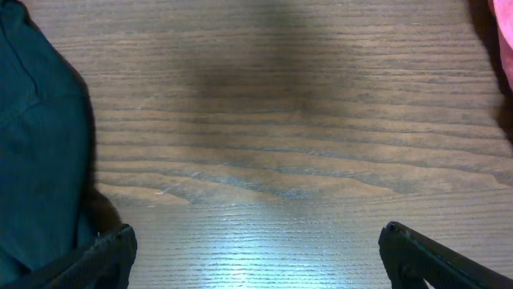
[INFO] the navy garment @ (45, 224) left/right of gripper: Left
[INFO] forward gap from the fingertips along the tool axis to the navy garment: 6.7 cm
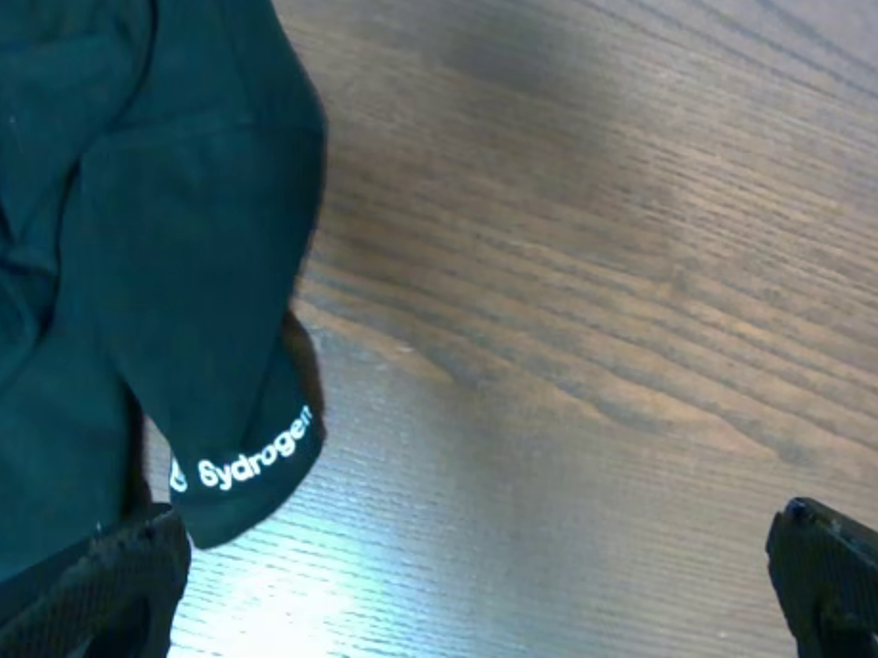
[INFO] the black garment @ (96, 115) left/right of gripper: Left
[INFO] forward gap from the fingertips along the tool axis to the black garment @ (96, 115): 18.4 cm
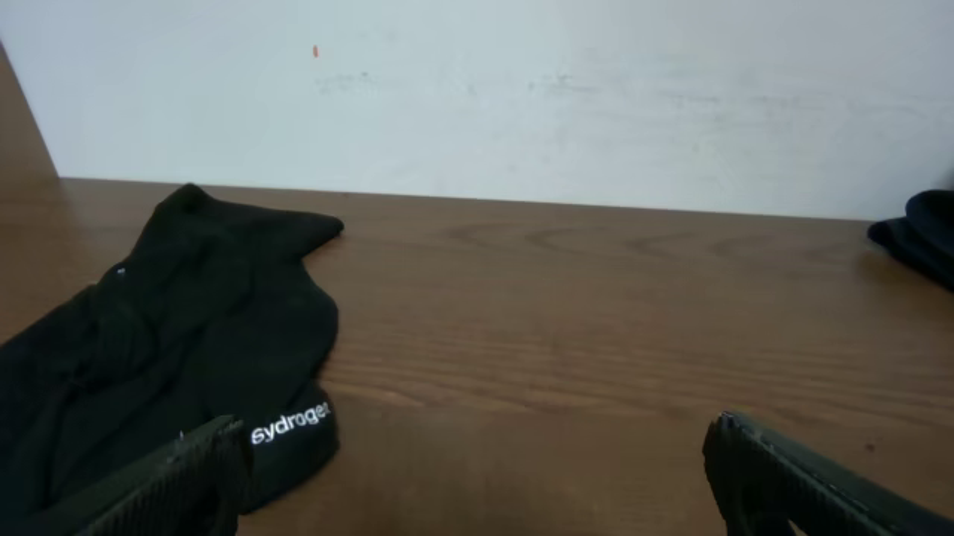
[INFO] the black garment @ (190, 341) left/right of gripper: Left
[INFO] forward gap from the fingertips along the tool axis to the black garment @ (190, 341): 20.7 cm
